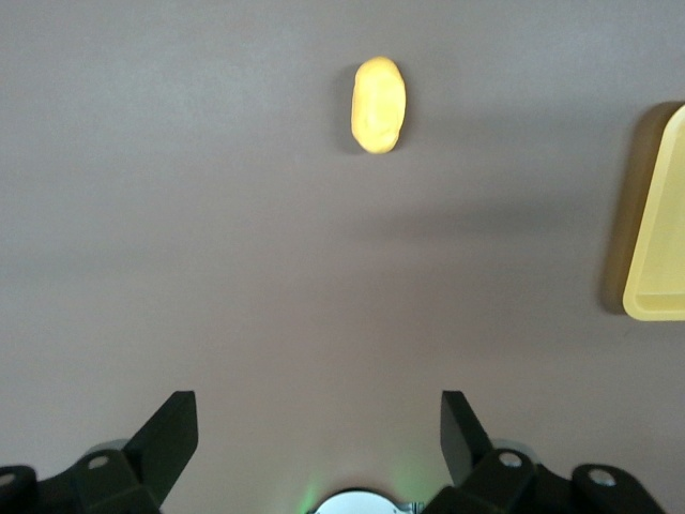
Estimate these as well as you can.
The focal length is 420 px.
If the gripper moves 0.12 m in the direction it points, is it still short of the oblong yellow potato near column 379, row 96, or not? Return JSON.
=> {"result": true}
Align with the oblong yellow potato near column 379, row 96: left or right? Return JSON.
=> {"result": "right"}
